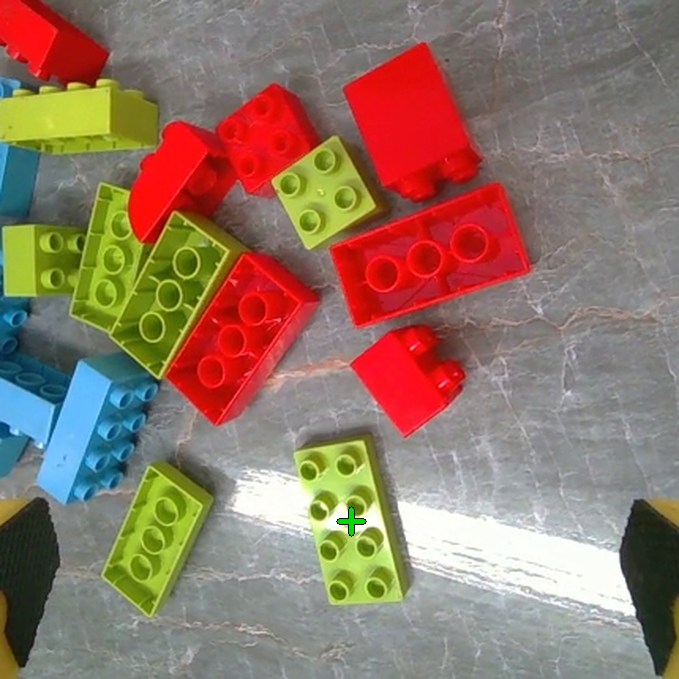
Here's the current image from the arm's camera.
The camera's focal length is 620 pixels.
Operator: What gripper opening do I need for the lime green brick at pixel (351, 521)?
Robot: 3.3 centimetres
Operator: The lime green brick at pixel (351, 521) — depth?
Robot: 24.2 centimetres
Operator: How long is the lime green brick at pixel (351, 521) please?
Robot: 6.5 centimetres
